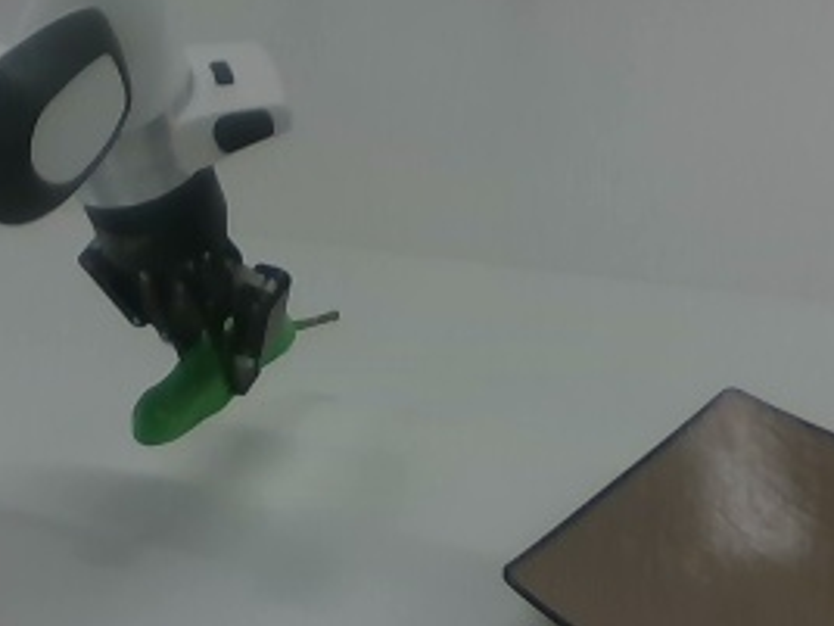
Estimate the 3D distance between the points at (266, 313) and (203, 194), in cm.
7.6
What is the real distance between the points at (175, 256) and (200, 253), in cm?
1.5
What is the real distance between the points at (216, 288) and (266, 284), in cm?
2.9
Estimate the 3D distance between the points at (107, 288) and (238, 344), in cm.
8.6
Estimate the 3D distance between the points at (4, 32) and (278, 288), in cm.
24.9
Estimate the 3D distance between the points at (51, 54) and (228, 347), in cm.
27.2
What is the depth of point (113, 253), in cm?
102.7
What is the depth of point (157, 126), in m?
0.96
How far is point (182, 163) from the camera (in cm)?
97.6
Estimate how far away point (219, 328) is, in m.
1.08
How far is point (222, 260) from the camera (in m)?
1.04
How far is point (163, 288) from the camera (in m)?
1.08
